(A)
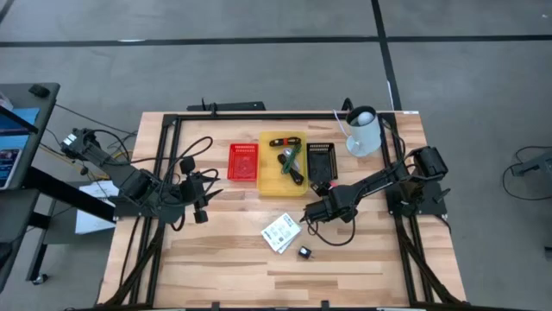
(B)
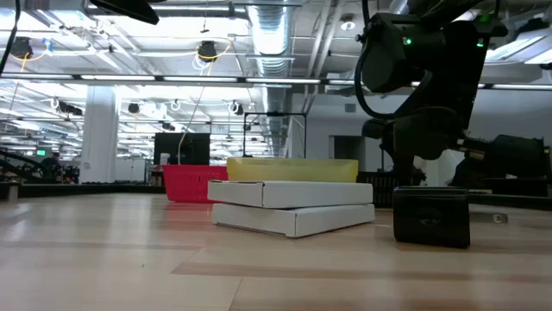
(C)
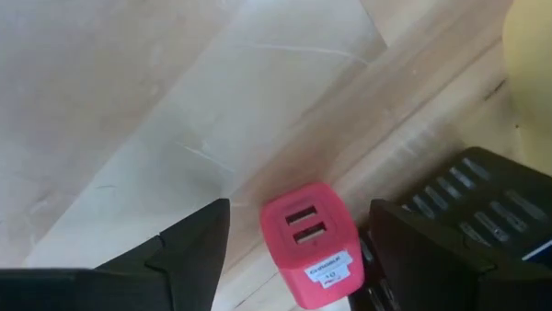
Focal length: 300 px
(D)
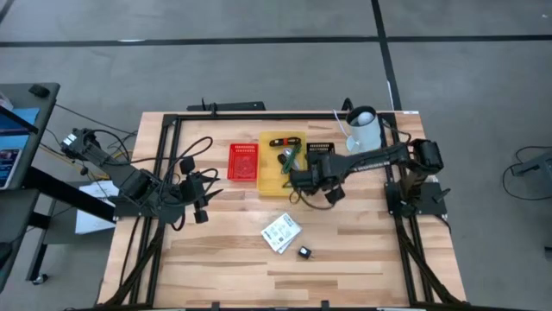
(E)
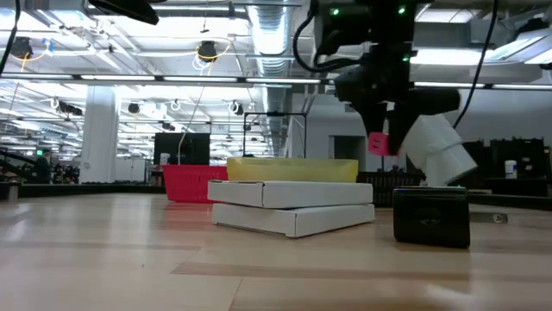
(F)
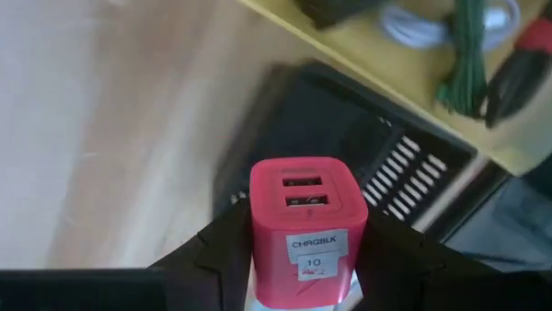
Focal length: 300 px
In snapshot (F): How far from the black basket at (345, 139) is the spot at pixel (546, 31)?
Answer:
0.142 m
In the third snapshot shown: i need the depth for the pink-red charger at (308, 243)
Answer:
0.110 m
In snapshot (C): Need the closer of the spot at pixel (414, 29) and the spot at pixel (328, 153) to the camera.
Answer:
The spot at pixel (414, 29)
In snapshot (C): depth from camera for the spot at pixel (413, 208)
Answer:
0.140 m
